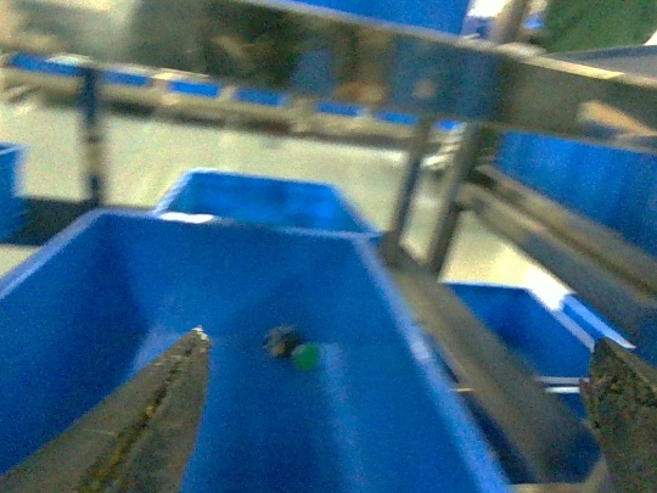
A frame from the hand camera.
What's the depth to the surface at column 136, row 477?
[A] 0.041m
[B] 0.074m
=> B
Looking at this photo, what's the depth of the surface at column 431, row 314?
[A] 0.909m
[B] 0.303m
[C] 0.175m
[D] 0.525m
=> A
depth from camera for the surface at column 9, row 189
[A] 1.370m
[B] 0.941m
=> B
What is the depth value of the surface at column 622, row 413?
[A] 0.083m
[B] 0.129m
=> A
